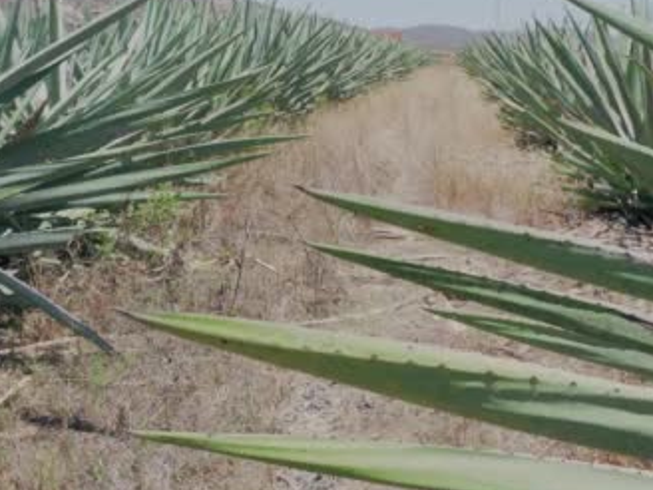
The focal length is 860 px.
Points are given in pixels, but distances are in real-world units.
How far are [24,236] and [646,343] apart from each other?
184 centimetres

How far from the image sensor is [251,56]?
6961 mm

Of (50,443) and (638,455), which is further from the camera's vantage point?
(50,443)

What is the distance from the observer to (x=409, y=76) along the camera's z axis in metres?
23.1

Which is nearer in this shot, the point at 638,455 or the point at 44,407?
the point at 638,455

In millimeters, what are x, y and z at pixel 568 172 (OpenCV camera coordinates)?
(1343, -403, 4674)

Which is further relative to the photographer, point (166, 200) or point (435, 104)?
point (435, 104)

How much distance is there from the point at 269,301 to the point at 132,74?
4.26 ft

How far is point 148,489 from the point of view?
6.42 ft

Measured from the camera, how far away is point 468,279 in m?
0.76

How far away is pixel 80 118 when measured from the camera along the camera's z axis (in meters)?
2.42

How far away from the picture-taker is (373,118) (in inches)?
368

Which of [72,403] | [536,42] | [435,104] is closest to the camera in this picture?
[72,403]

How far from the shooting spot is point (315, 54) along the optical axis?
8661 millimetres

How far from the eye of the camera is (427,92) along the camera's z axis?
16008 mm

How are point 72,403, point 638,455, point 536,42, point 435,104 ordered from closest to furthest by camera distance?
point 638,455, point 72,403, point 536,42, point 435,104

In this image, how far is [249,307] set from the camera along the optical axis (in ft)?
10.0

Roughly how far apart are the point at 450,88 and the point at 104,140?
1628 centimetres

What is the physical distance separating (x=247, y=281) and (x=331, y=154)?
286 centimetres

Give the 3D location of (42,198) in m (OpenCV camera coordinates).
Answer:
(-0.70, -0.12, 2.19)

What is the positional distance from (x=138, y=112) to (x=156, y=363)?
758 mm

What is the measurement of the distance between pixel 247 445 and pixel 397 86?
54.5 feet

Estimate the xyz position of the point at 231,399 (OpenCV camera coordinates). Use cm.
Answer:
(-25, 42, 238)
